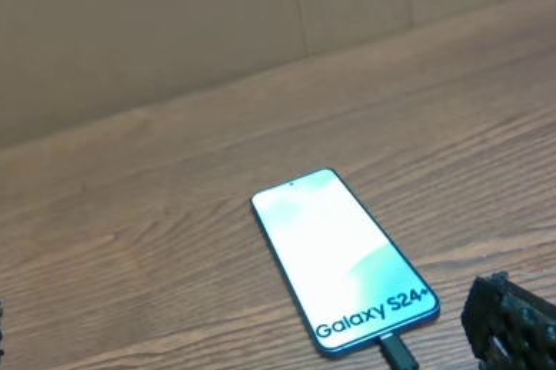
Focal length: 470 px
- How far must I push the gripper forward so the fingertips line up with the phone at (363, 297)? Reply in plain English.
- 13.7 cm from the fingertips.
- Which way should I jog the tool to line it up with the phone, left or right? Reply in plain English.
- Going by the photo, right.
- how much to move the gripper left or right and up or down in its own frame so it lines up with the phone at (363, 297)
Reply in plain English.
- Shift 8.3 cm to the right and 13.4 cm down.
